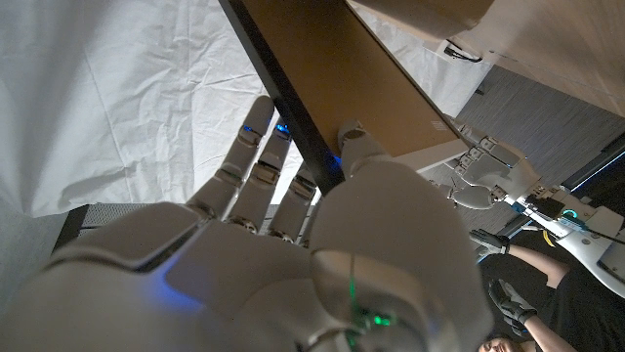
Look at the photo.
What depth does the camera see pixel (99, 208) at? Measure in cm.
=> 146.9 centimeters
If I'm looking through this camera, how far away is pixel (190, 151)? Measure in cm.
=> 74.0 centimeters
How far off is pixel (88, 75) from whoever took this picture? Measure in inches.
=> 20.2 inches
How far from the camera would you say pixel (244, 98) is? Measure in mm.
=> 691 millimeters
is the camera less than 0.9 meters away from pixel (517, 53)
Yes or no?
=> Yes
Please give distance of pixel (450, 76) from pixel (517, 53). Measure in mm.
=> 552 millimeters
